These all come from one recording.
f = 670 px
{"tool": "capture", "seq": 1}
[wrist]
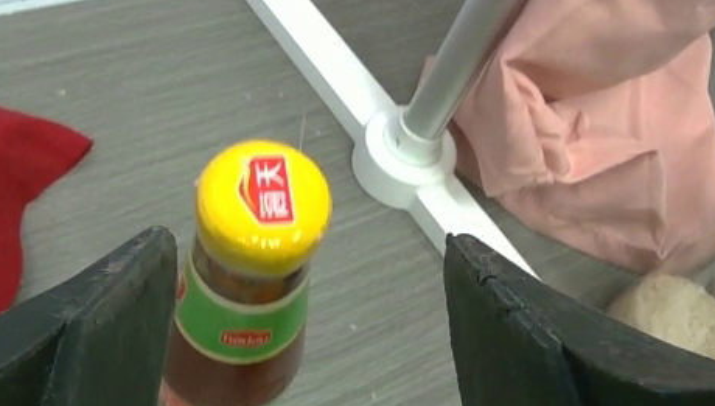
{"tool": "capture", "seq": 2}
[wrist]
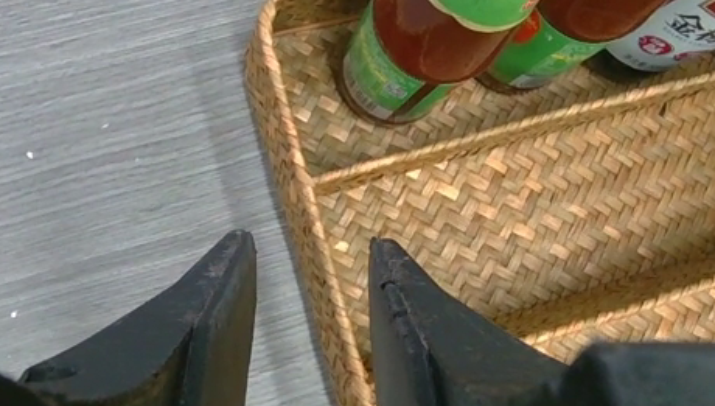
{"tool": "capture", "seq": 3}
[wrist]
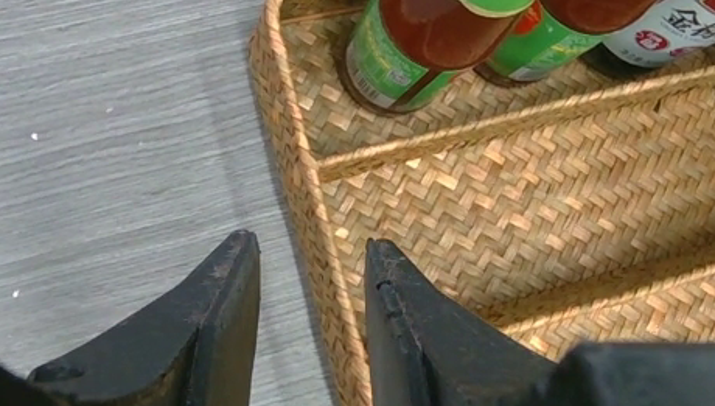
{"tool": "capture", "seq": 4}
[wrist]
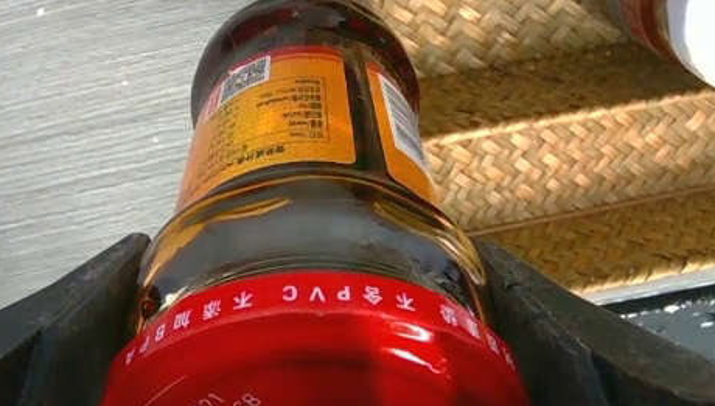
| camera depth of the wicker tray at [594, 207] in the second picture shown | 35.4 centimetres |
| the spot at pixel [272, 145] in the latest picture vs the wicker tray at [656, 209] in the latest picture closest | The spot at pixel [272, 145] in the latest picture |
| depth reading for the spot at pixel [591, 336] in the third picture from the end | 34.7 centimetres |
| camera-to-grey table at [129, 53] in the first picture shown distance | 40.6 centimetres |
